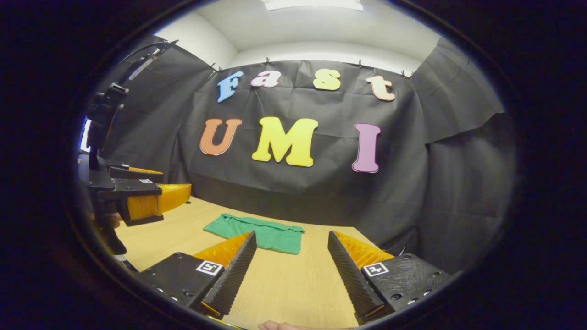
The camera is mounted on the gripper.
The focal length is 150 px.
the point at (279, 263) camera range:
360 millimetres.
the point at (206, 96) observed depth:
922 millimetres.
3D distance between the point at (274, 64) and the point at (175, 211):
1380 millimetres.
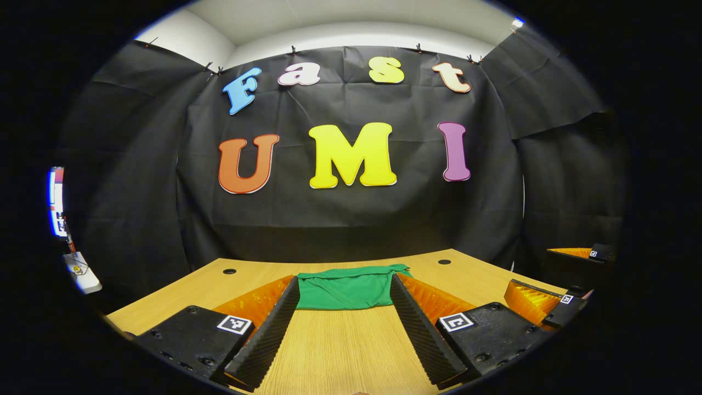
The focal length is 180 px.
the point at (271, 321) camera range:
70 millimetres.
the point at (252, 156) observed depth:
632 millimetres.
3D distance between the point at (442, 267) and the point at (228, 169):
953 millimetres.
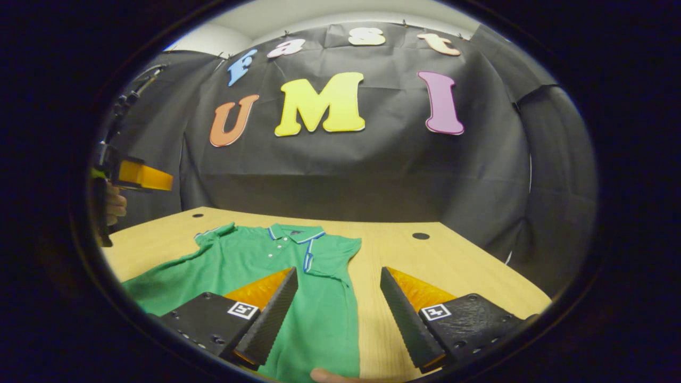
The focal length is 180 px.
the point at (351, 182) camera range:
554 millimetres.
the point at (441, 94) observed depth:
431 millimetres.
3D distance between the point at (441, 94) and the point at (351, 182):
513 millimetres.
